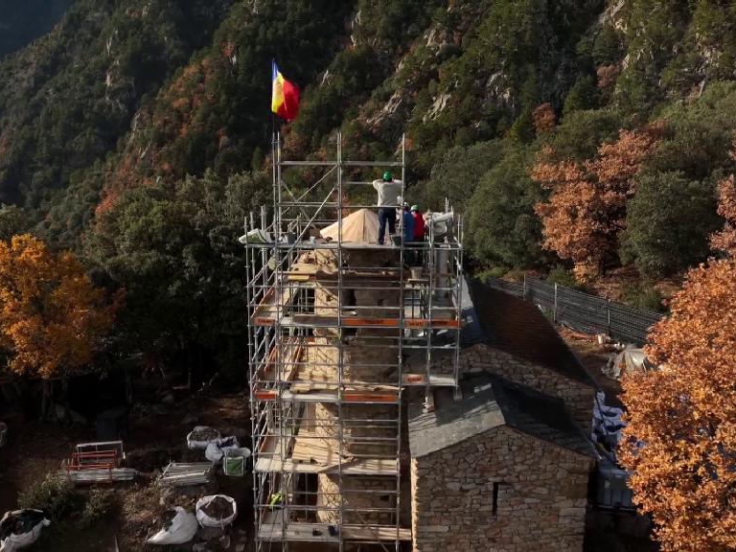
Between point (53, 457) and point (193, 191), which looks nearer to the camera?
point (53, 457)

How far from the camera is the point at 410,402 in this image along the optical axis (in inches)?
649

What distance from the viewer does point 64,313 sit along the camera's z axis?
76.2 feet

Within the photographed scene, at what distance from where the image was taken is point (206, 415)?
1029 inches

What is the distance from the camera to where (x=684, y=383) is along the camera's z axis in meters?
12.6

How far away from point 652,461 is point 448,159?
166 ft

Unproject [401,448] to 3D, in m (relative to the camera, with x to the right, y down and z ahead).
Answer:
(0.94, 4.91, 16.42)

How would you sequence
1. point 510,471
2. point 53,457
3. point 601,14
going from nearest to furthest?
point 510,471 → point 53,457 → point 601,14

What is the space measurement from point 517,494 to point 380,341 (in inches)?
216

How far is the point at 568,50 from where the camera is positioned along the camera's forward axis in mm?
73625

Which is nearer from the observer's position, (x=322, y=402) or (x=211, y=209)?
(x=322, y=402)

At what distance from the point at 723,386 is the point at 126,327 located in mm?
23539

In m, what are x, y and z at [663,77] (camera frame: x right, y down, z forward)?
(27.39, -18.42, 53.21)

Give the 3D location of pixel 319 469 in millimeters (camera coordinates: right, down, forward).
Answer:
(-1308, 5224, 15558)

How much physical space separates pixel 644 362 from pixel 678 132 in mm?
18134

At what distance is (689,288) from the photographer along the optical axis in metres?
15.0

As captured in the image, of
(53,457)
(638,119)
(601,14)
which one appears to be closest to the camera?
(53,457)

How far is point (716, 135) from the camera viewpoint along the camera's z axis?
33.7m

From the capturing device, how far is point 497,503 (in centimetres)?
1411

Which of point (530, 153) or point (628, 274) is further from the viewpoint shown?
point (530, 153)

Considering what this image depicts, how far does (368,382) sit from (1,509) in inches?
543

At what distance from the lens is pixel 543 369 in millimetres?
16846

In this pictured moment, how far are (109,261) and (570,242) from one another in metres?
26.4
